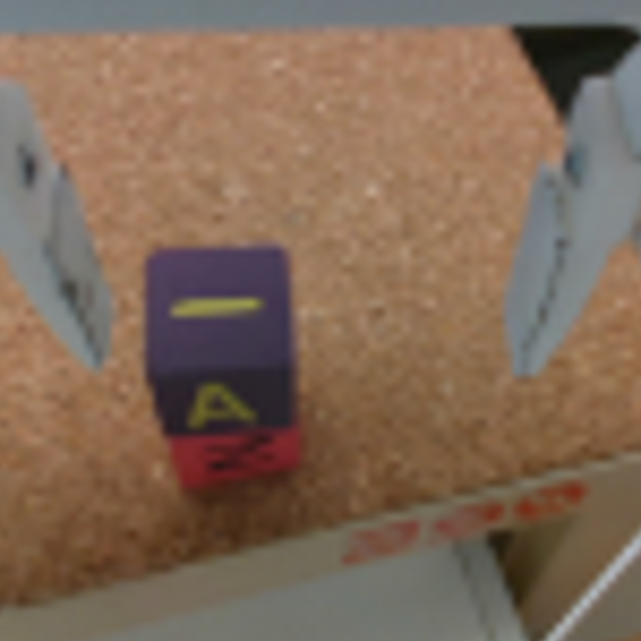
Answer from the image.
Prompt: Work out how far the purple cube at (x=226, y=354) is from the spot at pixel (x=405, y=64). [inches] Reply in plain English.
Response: They're about 7.7 inches apart.

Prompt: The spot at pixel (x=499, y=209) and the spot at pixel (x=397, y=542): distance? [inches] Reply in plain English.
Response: That's roughly 4.8 inches.

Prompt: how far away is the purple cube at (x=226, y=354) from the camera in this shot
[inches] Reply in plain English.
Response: The camera is 7.9 inches from the purple cube at (x=226, y=354).

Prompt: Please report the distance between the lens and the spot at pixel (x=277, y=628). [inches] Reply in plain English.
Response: Close to 13.4 inches.

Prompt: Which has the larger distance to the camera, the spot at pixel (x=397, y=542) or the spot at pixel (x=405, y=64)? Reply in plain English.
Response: The spot at pixel (x=405, y=64), it's more distant.

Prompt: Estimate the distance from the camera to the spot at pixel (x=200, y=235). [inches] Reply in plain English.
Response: The spot at pixel (x=200, y=235) sits about 12.1 inches away.

